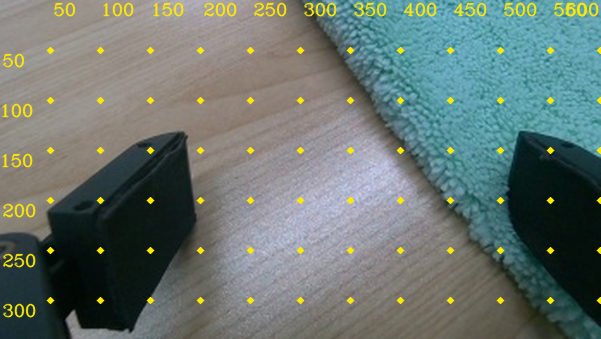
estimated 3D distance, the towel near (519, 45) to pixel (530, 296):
7 centimeters.
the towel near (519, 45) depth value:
11 centimeters.
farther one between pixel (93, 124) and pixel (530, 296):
Pixel (93, 124).
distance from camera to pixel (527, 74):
10 centimeters.
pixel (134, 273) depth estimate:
7 centimeters.
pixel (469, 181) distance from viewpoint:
9 centimeters.
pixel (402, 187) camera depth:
10 centimeters.
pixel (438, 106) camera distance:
10 centimeters.
